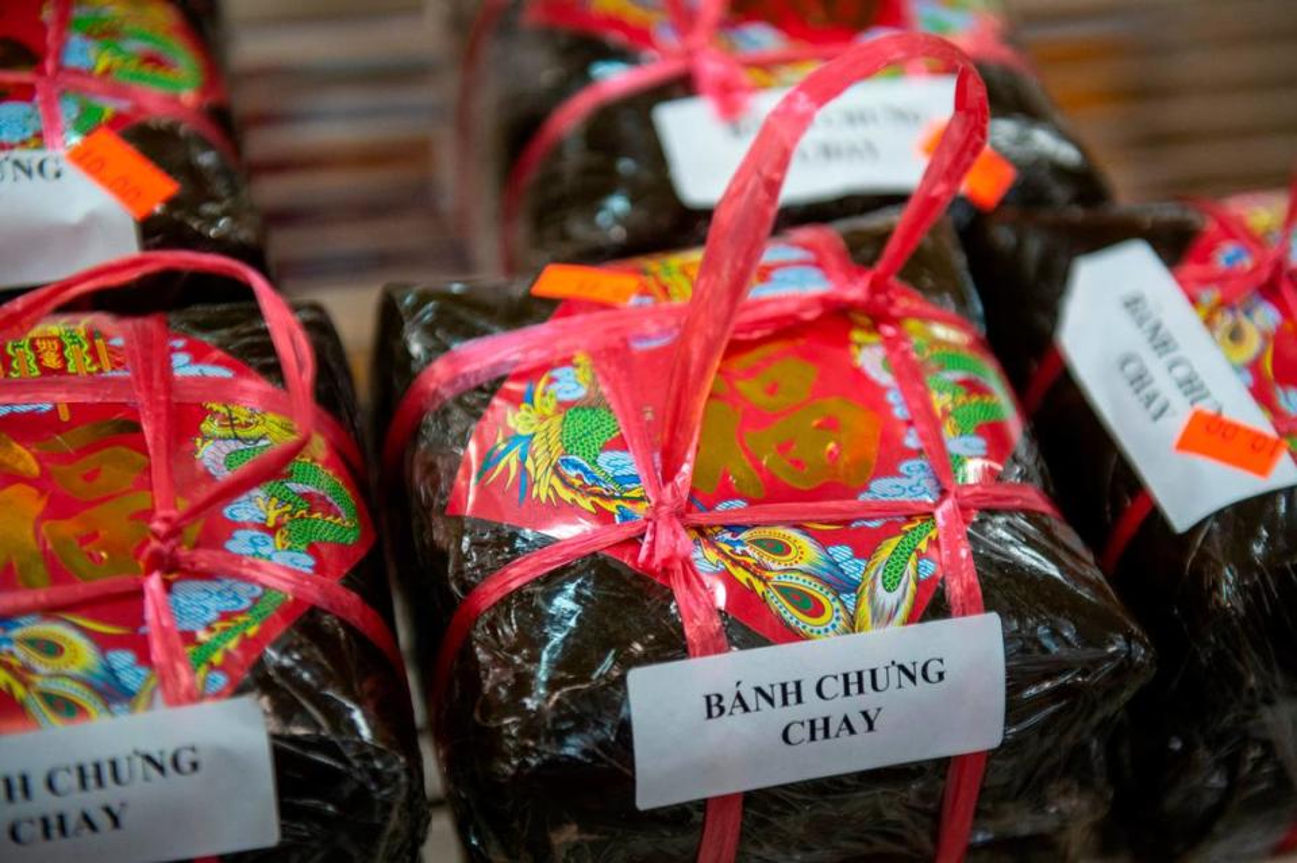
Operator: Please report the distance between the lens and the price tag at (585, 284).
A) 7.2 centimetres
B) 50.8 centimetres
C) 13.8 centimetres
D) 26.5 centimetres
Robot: B
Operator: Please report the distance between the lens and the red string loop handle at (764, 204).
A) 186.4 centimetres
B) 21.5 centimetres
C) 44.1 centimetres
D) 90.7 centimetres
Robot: C
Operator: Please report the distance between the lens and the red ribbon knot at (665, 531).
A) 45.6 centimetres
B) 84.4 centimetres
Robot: A
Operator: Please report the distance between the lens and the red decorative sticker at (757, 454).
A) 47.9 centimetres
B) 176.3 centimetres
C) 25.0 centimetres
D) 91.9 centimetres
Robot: A
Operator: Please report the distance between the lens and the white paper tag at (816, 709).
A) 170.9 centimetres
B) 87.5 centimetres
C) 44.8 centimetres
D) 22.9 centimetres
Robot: C
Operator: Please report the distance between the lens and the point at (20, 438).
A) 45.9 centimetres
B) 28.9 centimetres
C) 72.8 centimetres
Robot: A
